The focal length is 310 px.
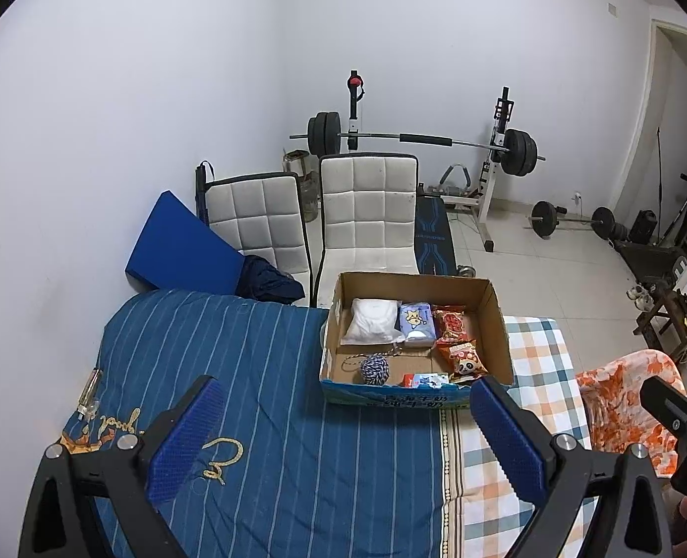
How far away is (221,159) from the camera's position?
1162mm

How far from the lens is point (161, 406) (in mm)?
506

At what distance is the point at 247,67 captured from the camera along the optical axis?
120.2 centimetres

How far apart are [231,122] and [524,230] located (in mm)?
2183

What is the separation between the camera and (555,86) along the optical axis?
1.478 meters

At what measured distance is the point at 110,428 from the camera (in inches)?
17.68

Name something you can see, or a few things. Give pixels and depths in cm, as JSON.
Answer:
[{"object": "panda snack bag", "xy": [463, 360], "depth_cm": 52.8}, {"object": "red snack bag", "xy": [451, 320], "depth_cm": 61.3}, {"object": "yarn ball", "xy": [374, 369], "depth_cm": 52.6}, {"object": "white pouch", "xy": [374, 320], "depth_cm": 59.7}, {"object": "bed", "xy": [293, 471], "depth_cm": 44.1}, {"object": "blue tissue pack", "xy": [417, 322], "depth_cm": 62.0}]

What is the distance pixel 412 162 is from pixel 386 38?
119.1cm

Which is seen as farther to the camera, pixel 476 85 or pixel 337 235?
pixel 476 85

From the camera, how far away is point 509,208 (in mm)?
2271

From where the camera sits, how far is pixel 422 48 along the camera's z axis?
1520 millimetres

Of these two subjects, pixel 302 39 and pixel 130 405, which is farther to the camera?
pixel 302 39

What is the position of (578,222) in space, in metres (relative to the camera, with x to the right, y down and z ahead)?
(2.213, -0.555, 2.208)

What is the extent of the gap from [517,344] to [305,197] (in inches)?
72.91

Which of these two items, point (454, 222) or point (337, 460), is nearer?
point (337, 460)

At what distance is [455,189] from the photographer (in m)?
2.174

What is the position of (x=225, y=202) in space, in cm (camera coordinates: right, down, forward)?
(-43.8, -28.5, 105.0)

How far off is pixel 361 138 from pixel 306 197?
58.8 centimetres
